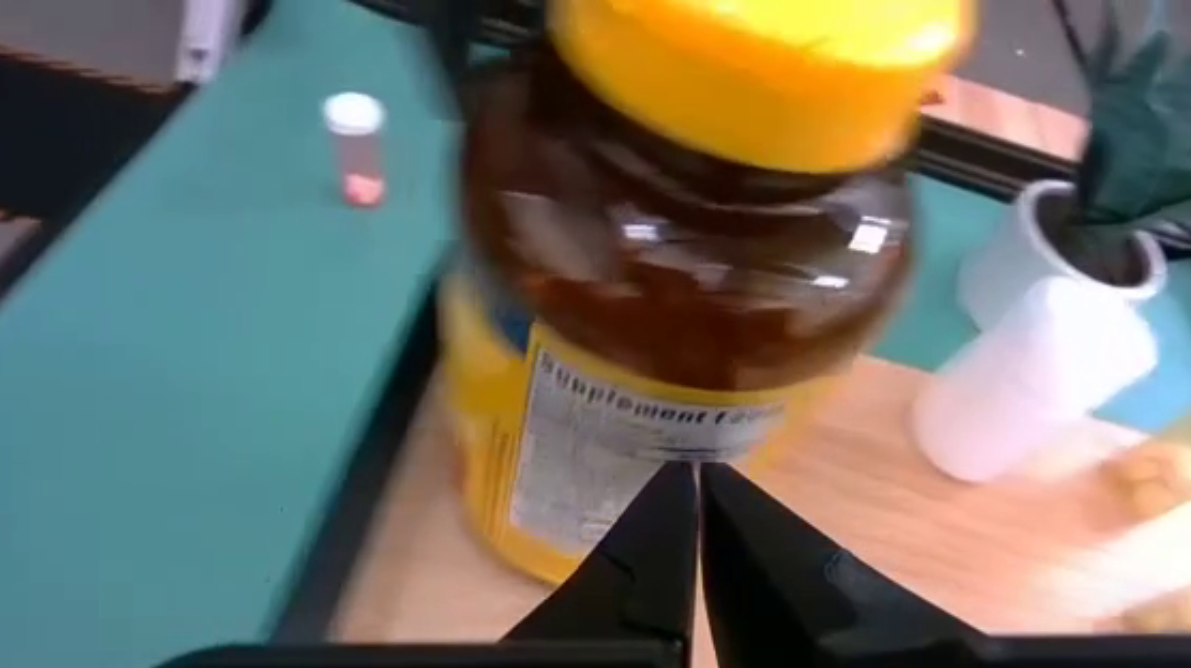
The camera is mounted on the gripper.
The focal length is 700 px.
**The gripper's maximum opening is 2 centimetres. Is the white-lidded jar near column 1067, row 350 narrow enough to go between the fingers? True or false?**
false

**Taking the white-lidded jar near column 1067, row 350 as the fixed target, in which direction, right or left, must the amber jar near column 677, row 279 travel within the frame?**
right

**Using the white-lidded jar near column 1067, row 350 as the baseline, is the amber jar near column 677, row 279 farther from the camera or closer to it?**
closer

